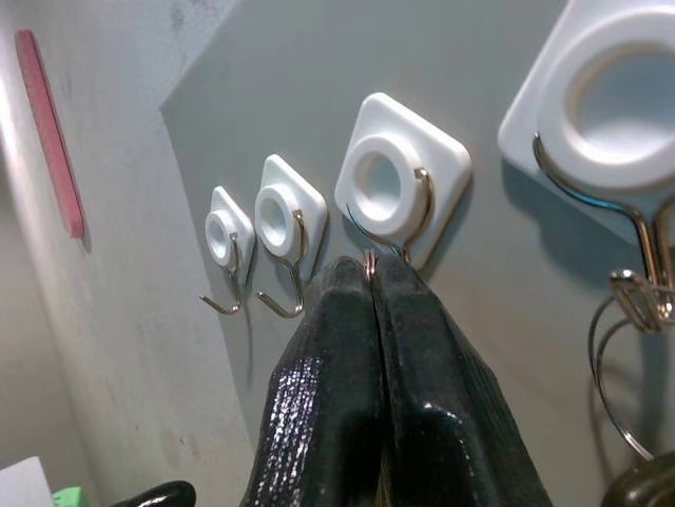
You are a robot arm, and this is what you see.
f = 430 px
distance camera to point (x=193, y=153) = 0.227m
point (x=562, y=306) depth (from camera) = 0.089m
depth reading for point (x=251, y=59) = 0.166m
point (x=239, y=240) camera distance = 0.199m
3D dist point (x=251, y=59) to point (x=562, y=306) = 0.141m
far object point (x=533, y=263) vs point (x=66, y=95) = Point (x=66, y=95)
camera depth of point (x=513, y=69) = 0.088m
